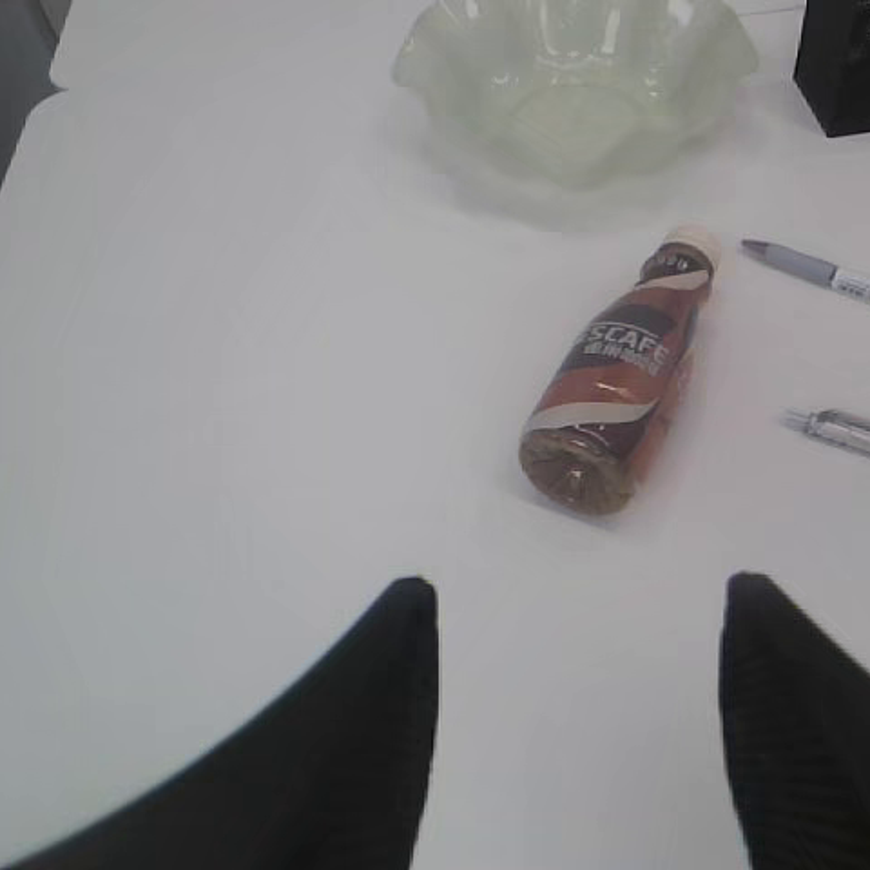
### How far forward of the tool tip is the coffee, along the tool axis?
Around 10.3 inches

### Is the coffee to the gripper's left or to its right?
Right

